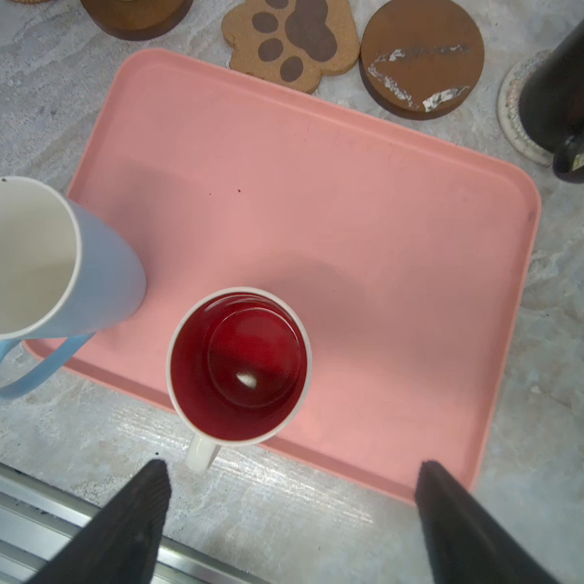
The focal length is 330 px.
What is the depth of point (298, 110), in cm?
31.2
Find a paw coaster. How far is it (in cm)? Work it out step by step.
Position in the image: (293, 41)
Endpoints: (231, 46), (359, 46)
Size in pixels = 359 − 231 = 128 px
Actual size ≈ 12.5 cm
Depth = focal length × actual size / size in pixels = 330 × 12.5 / 128 = 32.2 cm
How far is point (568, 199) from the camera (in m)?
0.297
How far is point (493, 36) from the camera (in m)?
0.325
